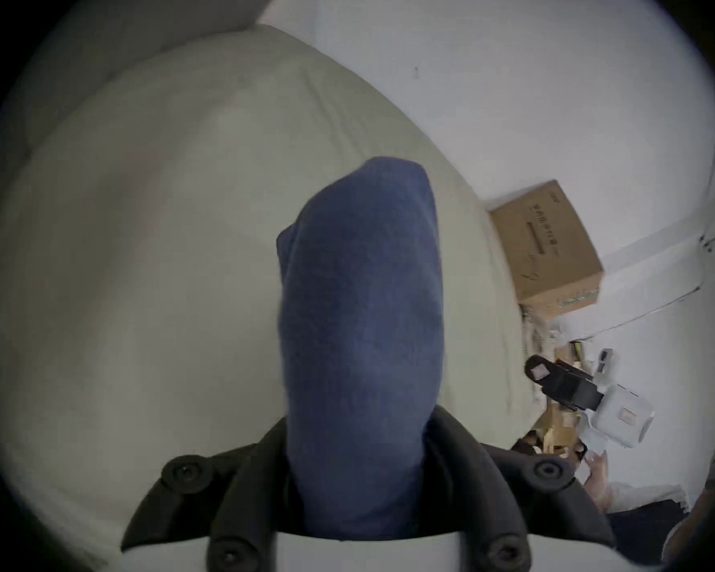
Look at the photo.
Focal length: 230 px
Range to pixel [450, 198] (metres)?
Looks like 0.652 metres.
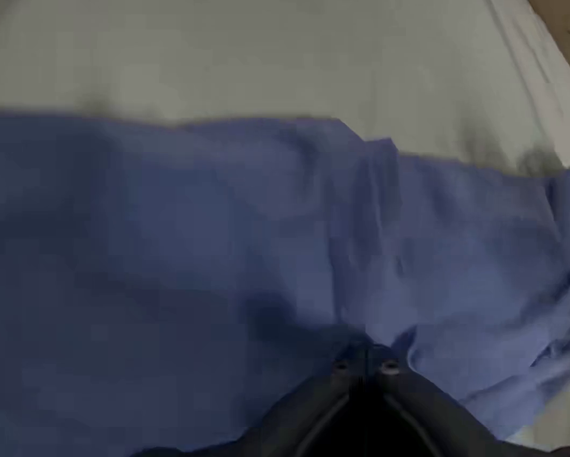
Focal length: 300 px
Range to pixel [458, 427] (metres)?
Looks like 0.051 metres.
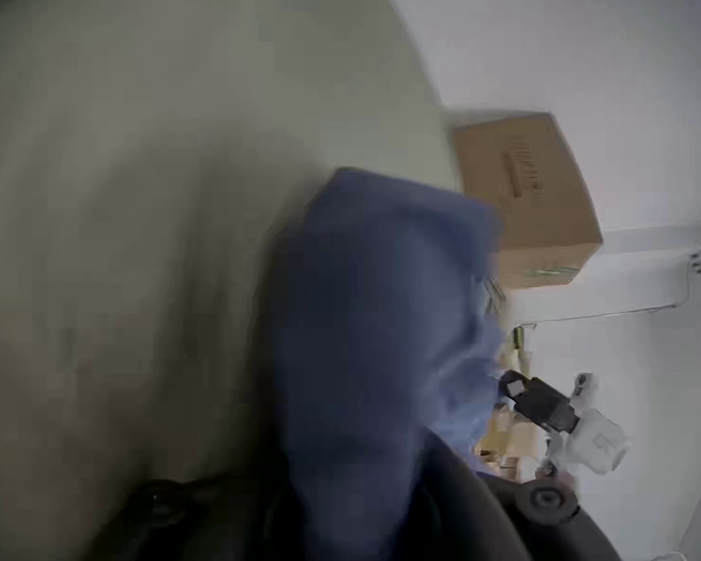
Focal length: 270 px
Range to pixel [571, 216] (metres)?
Looks like 0.698 metres.
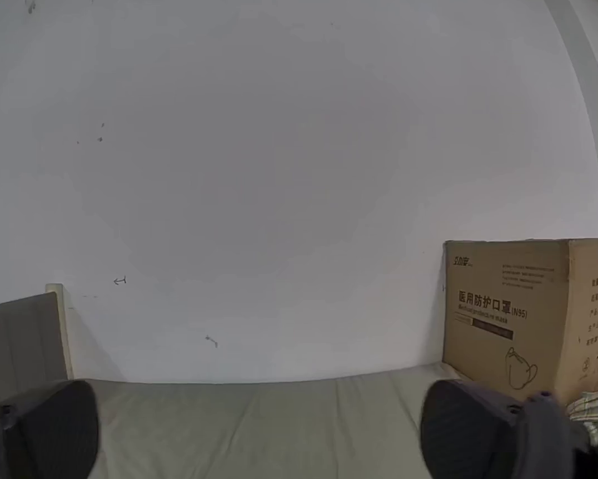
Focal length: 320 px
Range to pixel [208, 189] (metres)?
Looks like 1.072 metres.
